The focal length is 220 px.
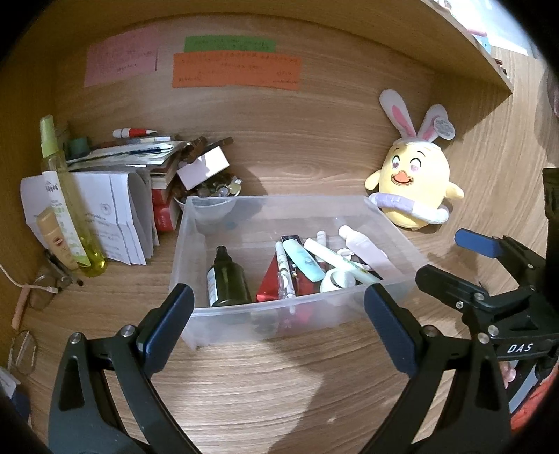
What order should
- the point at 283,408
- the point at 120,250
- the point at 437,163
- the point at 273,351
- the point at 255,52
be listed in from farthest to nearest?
the point at 437,163 → the point at 255,52 → the point at 120,250 → the point at 273,351 → the point at 283,408

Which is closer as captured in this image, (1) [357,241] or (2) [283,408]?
(2) [283,408]

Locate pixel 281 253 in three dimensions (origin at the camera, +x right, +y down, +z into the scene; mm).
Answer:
(3, 34, 266)

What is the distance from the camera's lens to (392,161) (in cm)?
36.2

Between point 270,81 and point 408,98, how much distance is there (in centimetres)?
30.1

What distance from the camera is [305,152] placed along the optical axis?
385 mm

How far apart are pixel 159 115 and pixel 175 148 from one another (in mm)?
112

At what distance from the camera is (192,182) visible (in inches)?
11.26

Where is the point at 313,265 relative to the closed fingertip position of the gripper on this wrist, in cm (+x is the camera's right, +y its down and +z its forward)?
(4.0, 1.1, 11.3)

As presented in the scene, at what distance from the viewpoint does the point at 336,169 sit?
16.51 inches

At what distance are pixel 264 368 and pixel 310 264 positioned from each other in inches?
4.97

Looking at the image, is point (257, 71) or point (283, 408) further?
point (257, 71)

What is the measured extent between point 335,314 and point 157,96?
0.39m

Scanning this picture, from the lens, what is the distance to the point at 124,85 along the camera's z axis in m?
0.22

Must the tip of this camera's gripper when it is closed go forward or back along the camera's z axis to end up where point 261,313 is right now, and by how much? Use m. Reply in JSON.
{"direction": "forward", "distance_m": 0.020}

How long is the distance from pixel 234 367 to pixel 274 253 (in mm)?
167

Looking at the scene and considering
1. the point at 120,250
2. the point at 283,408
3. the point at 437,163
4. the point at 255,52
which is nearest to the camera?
the point at 283,408

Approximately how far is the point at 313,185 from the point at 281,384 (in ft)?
1.18

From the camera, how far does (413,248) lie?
217 mm

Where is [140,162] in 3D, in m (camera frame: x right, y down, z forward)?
(-0.158, -0.072, 0.201)

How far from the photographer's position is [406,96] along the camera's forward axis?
33.9 cm

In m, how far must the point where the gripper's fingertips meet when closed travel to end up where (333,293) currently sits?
0.06

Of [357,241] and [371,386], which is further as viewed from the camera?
[357,241]

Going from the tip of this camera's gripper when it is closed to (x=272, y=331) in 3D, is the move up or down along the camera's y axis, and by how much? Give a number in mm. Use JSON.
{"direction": "down", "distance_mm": 64}

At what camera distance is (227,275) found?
0.20 metres

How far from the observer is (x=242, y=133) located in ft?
1.11

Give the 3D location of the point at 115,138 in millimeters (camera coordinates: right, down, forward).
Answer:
(-280, -150, 265)
